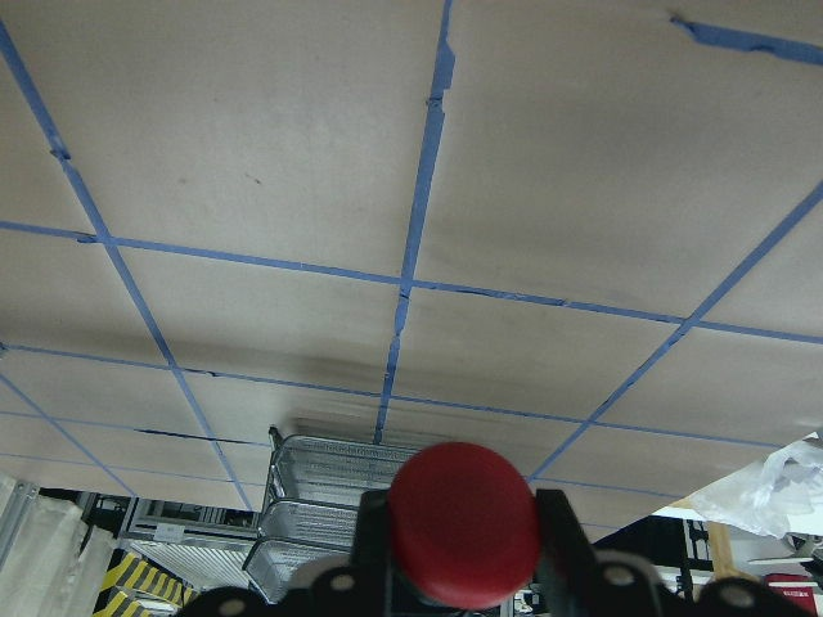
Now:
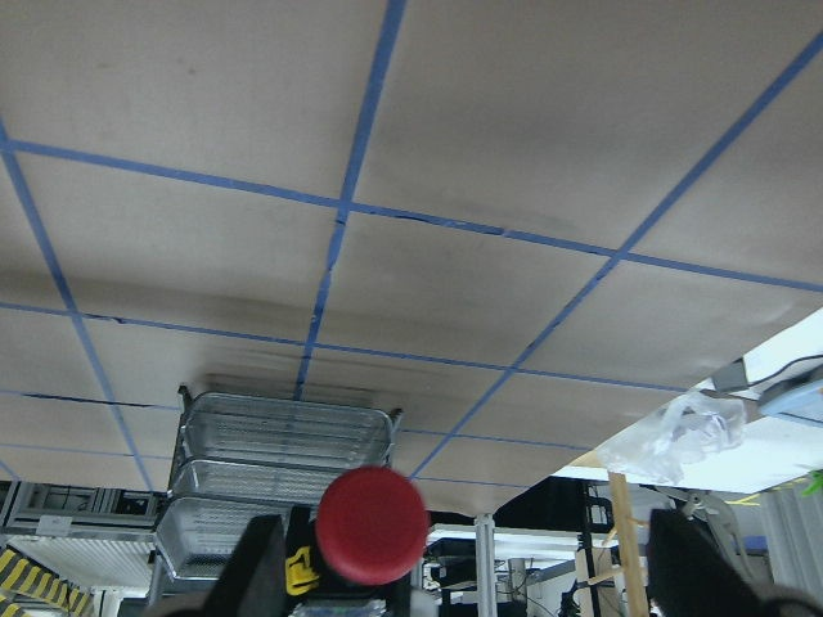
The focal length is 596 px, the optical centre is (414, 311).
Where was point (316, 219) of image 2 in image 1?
[381, 293]
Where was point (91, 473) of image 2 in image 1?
[199, 495]
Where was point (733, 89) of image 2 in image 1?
[797, 173]
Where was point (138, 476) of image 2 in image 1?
[238, 498]
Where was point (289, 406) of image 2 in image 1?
[370, 449]
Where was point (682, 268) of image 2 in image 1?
[762, 334]
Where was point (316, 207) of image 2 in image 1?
[380, 284]
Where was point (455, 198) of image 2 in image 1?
[513, 275]
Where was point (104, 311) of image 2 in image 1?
[200, 367]
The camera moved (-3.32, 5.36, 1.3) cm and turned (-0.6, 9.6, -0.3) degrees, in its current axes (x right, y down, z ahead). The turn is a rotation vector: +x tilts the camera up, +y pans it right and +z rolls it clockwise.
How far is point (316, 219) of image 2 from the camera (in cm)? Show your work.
In image 1: (381, 293)
Lens distortion: small
Without the rotation = (381, 293) rotated by (0.6, -9.6, 0.3) degrees = (279, 286)
Shift in y = 286 - 219 = 67 px
Pixels from centre = 286 - 311 = -25 px
Depth = (focal length * move down - pixels from centre * move ahead) / shift = (596 * 5.36 - (-25) * 1.3) / 67 = (3194.56 - (-32.5)) / 67 = 3227.06 / 67 = 48.2 cm
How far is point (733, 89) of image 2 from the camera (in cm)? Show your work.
In image 1: (797, 173)
Lens distortion: small
Without the rotation = (797, 173) rotated by (0.6, -9.6, 0.3) degrees = (670, 180)
Shift in y = 180 - 89 = 91 px
Pixels from centre = 180 - 311 = -131 px
Depth = (focal length * move down - pixels from centre * move ahead) / shift = (596 * 5.36 - (-131) * 1.3) / 91 = (3194.56 - (-170.3)) / 91 = 3364.86 / 91 = 37.0 cm
